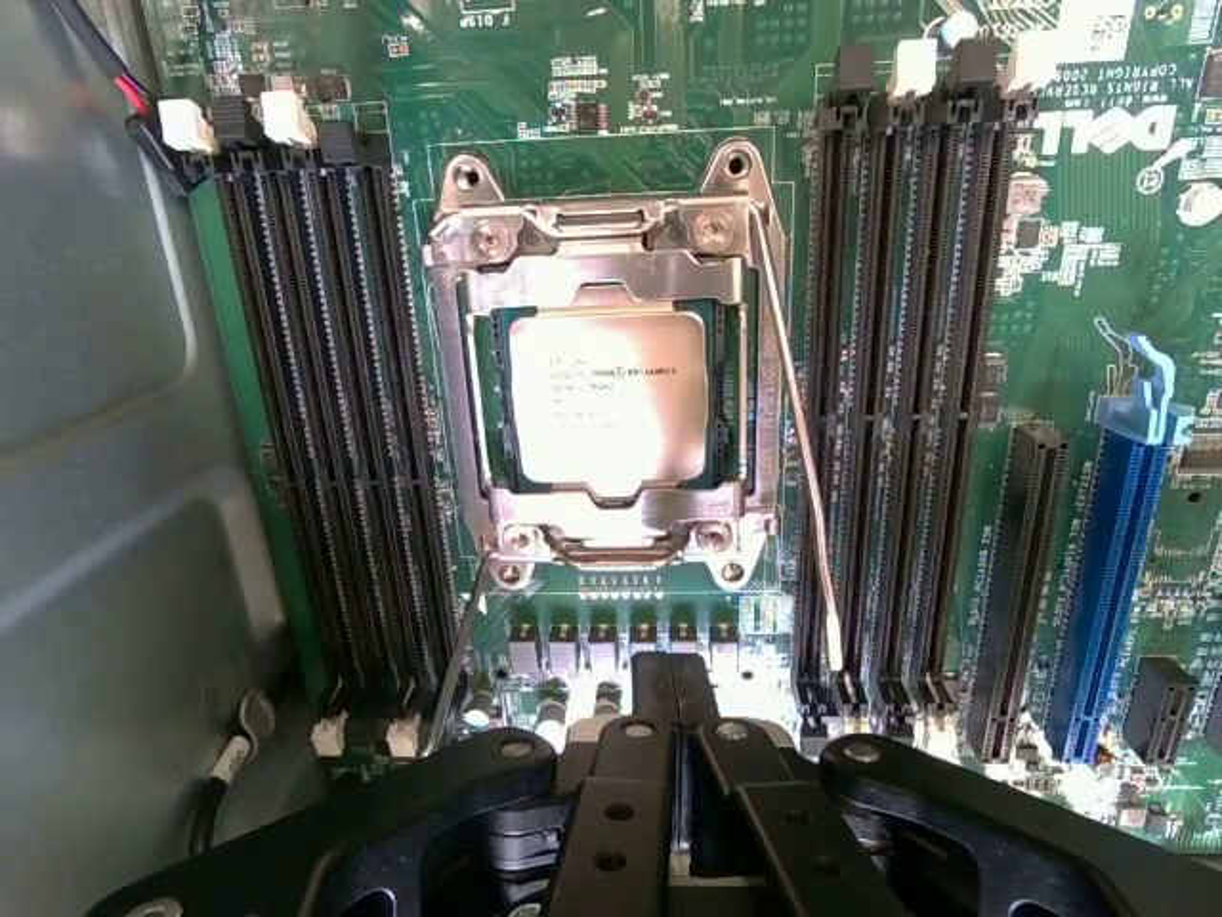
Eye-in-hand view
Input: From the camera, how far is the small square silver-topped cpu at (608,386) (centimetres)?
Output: About 16.6 centimetres
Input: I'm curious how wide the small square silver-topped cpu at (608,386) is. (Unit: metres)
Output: About 0.043 metres
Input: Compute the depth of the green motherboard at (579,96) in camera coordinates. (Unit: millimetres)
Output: About 152 millimetres
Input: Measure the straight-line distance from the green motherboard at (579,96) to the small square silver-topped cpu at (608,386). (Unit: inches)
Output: About 2.3 inches
